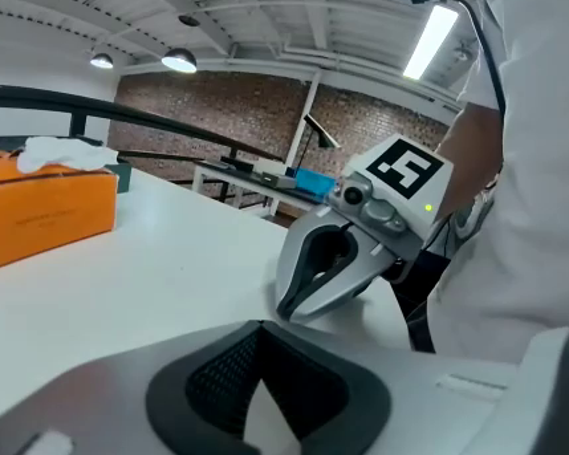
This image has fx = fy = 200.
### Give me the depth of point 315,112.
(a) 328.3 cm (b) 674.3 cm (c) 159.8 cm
(a) 328.3 cm

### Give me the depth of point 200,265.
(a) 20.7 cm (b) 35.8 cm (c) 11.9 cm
(a) 20.7 cm

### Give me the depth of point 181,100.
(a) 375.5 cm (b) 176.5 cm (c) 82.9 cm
(a) 375.5 cm

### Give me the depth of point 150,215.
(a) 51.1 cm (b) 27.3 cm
(b) 27.3 cm

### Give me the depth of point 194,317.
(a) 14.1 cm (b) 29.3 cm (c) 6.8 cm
(a) 14.1 cm

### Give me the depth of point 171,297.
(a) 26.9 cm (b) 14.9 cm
(b) 14.9 cm

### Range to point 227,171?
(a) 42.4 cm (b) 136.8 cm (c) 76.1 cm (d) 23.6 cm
(b) 136.8 cm

